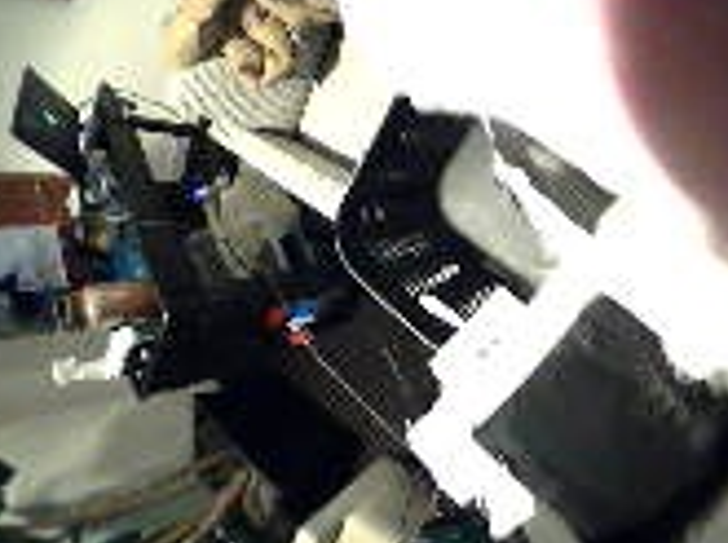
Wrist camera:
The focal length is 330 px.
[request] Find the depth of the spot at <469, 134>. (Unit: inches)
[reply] 12.9 in
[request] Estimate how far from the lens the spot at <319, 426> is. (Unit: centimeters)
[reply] 151.5 cm
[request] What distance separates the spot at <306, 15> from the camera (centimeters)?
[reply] 63.8 cm
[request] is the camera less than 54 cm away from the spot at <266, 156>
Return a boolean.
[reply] false
